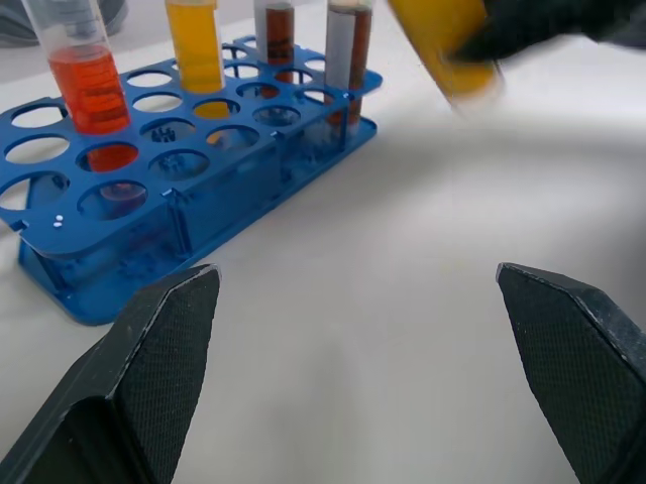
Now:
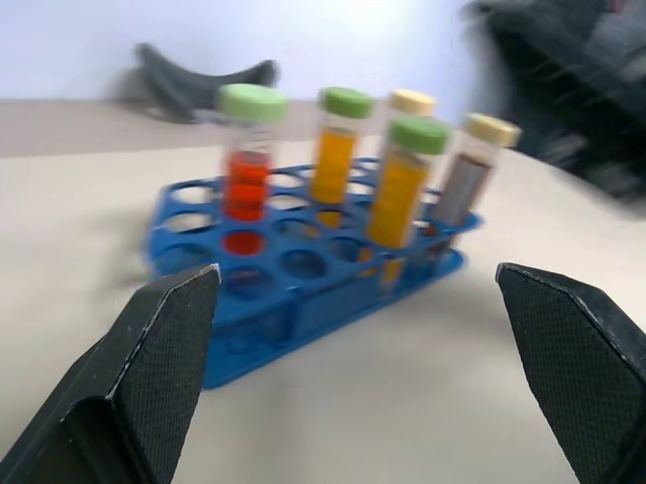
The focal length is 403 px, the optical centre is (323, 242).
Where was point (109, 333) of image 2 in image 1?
on the gripper
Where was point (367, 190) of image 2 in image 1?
[254, 71]
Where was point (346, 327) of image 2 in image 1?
[255, 222]
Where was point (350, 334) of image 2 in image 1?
[260, 228]
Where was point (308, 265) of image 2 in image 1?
[189, 165]
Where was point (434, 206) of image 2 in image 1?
[323, 71]
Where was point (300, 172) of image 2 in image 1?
[168, 67]
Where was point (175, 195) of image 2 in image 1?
[13, 123]
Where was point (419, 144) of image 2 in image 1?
out of view
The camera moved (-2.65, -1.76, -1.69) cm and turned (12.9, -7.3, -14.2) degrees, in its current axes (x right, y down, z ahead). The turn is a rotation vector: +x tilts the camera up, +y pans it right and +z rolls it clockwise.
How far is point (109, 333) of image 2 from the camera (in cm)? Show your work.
In image 1: it moves with the camera, so can't triangulate
Depth ≈ 6.4 cm
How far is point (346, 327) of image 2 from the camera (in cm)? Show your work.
In image 1: (255, 222)
Lens distortion: small
Without the rotation = (255, 222) rotated by (-12.9, 7.3, 14.2) degrees = (302, 303)
Parallax in x = 302 - 346 = -44 px
Pixels from centre = 302 - 323 = -21 px
Depth = (focal length · move right - pixels from centre · move ahead) / parallax = (403 · (-2.65) - (-21) · (-1.69)) / (-44) = (-1067.95 - 35.49) / (-44) = -1103.44 / (-44) = 25.1 cm
